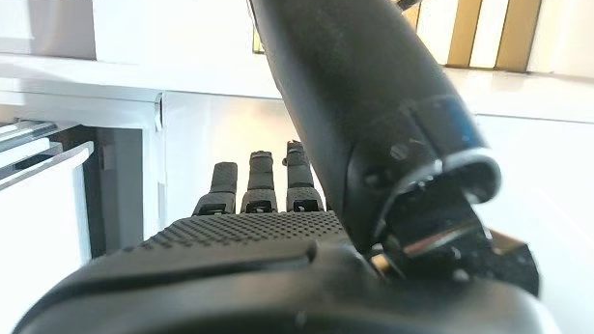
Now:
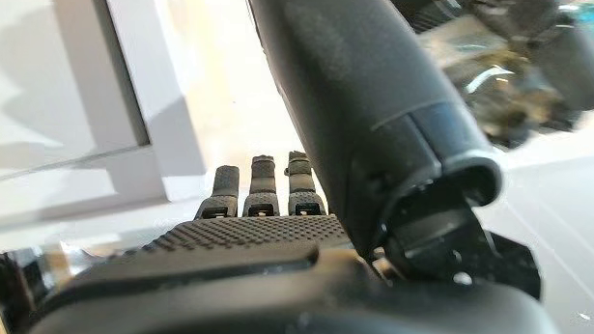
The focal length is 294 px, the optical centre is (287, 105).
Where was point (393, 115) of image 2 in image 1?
on the gripper
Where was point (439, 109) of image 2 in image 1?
on the gripper
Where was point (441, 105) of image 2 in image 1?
on the gripper
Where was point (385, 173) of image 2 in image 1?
on the gripper
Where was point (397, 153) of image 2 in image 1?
on the gripper
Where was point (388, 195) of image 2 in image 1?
on the gripper
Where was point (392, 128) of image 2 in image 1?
on the gripper
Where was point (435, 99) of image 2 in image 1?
on the gripper
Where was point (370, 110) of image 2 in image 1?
on the gripper
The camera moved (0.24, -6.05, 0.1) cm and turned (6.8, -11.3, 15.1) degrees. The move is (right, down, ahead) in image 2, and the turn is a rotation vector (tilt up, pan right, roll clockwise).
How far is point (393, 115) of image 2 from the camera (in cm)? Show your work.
Match in image 1: it moves with the camera, so can't triangulate
Estimated depth ≈ 5.3 cm
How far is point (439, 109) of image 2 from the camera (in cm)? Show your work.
Match in image 1: it moves with the camera, so can't triangulate
Estimated depth ≈ 5.3 cm
